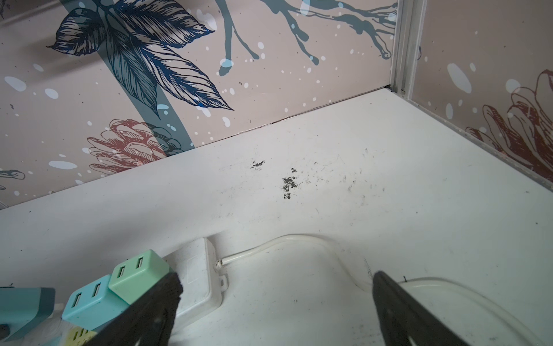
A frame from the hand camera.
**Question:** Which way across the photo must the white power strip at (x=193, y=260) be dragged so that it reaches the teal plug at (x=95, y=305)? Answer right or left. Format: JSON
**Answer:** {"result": "left"}

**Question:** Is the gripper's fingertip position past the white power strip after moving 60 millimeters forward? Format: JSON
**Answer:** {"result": false}

